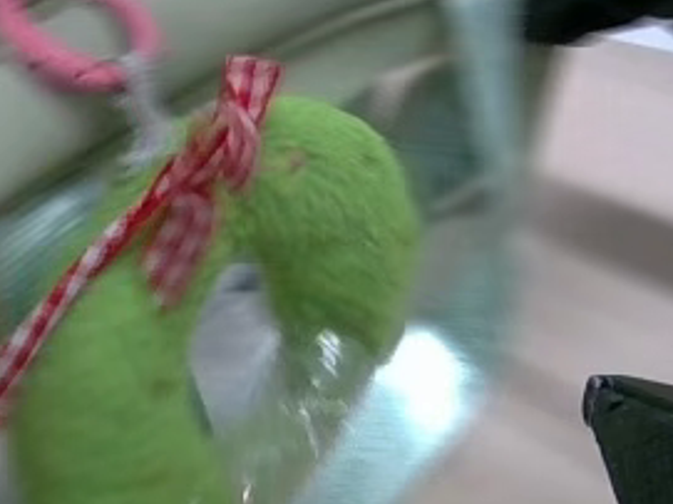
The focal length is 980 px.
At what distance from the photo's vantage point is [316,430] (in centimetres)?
15.7

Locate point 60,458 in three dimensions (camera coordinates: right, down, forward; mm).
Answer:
(-36, 27, 122)

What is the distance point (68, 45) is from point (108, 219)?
0.095 ft

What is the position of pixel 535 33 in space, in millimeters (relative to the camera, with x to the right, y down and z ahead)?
(50, -56, 275)

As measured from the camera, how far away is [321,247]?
0.144 metres

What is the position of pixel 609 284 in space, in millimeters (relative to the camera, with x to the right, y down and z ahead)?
(105, 14, 407)

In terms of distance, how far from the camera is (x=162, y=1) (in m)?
0.158

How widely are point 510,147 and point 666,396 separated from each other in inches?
6.74

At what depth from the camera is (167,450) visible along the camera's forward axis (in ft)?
0.424

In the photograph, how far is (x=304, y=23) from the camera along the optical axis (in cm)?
18.8

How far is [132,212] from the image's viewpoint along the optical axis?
0.129m

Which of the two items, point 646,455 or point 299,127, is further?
point 299,127

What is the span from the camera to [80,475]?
0.404 ft

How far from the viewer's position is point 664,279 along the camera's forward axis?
0.414 meters

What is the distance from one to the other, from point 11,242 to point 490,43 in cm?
14.9

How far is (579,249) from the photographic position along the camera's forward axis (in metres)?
0.429

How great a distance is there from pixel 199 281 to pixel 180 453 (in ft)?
0.078

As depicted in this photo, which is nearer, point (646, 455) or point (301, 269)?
point (646, 455)

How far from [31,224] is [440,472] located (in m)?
0.193
